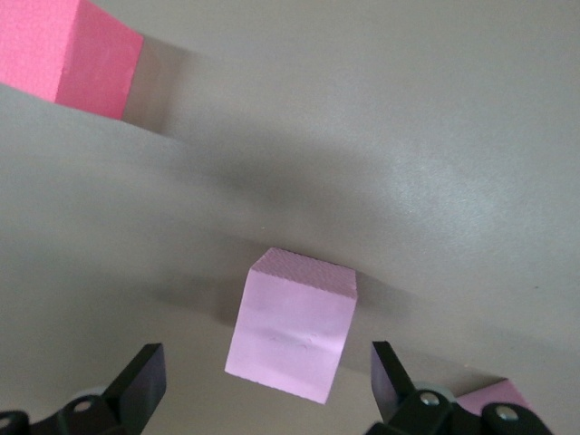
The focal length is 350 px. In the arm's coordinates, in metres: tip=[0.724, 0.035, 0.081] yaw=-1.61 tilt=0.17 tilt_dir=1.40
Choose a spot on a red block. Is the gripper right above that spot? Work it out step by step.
Red block: pixel (65, 54)
Going straight down, the gripper lands at: (280, 324)
Error right in the image ≈ -0.118 m
Error up in the image ≈ 0.148 m
Image right, in the arm's axes = (cos(yaw), sin(yaw)) = (cos(-1.61), sin(-1.61)) = (-0.039, -0.999)
Image up, in the arm's axes = (-sin(yaw), cos(yaw)) = (0.999, -0.039)
Move = error right × image right + error up × image up = -0.118 × (-0.039, -0.999) + 0.148 × (0.999, -0.039) = (0.152, 0.112) m
Goal = tip + move = (0.724, 0.035) + (0.152, 0.112) = (0.876, 0.147) m
Length of the move = √(0.152² + 0.112²) = 0.189 m
Lined up (within 0.02 m)? 0.189 ≥ 0.02, so no
